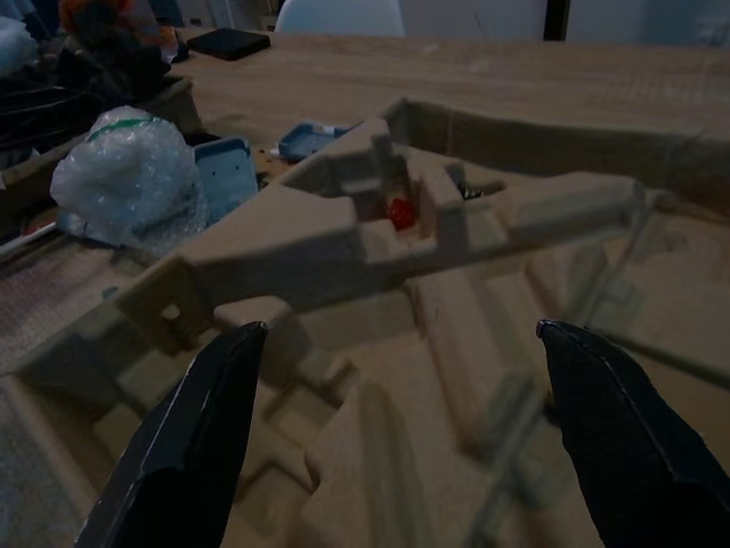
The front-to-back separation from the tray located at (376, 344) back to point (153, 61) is 17 centimetres.
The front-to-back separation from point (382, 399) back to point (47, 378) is 3 centimetres.
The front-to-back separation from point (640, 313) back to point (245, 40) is 55 centimetres.
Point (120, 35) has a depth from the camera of 39 centimetres.
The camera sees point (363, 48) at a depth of 66 centimetres.
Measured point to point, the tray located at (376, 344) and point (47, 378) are 14 centimetres apart.
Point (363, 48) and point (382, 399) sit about 61 centimetres from each other.
